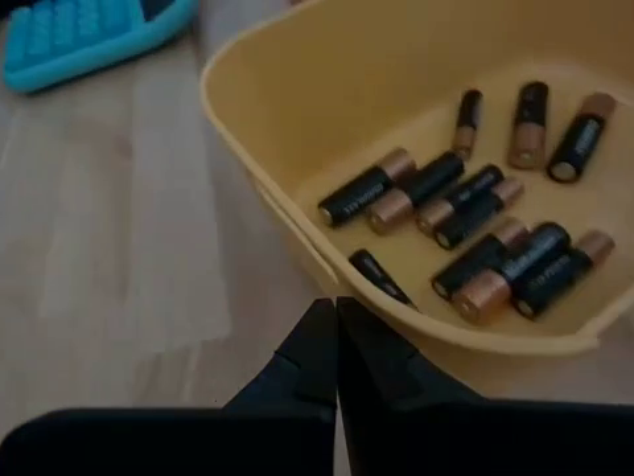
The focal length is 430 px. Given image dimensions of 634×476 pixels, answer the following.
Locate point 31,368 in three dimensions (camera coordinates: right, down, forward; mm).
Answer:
(-123, 56, 175)

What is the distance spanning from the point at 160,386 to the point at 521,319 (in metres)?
0.138

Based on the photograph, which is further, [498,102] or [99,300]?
[498,102]

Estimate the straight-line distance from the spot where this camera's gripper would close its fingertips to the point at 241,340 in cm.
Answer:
7.4

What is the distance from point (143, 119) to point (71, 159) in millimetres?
51

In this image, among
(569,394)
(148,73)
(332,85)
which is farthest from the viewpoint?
(148,73)

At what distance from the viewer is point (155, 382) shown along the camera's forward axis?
16.5 cm

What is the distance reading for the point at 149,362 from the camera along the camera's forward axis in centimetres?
17.1

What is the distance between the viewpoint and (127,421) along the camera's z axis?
0.114ft

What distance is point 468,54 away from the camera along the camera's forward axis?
221 millimetres

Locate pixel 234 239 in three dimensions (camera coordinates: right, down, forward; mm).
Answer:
(-40, 1, 203)

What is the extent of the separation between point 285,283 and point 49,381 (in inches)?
4.22

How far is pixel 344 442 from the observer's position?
0.478 feet

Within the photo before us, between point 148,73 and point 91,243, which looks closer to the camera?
point 91,243

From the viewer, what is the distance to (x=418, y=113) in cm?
22.2

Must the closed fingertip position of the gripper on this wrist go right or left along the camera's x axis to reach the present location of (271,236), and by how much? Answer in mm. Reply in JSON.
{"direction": "left", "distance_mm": 24}

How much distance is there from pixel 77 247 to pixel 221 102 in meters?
0.118

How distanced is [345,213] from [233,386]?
0.281ft

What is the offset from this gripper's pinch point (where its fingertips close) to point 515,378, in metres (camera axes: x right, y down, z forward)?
(0.064, 0.028, 0.039)

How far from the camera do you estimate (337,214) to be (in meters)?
0.190

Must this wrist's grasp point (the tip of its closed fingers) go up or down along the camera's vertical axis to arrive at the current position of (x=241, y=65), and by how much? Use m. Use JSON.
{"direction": "up", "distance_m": 0.085}

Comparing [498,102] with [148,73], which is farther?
[148,73]

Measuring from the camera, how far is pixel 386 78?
203mm

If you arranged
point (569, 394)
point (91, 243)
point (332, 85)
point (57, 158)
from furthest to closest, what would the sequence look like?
point (57, 158), point (91, 243), point (332, 85), point (569, 394)

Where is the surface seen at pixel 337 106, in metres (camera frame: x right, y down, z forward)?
(0.009, -0.059, 0.196)

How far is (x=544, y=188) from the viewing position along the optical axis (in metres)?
0.192

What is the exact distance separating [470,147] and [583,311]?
8.5 centimetres
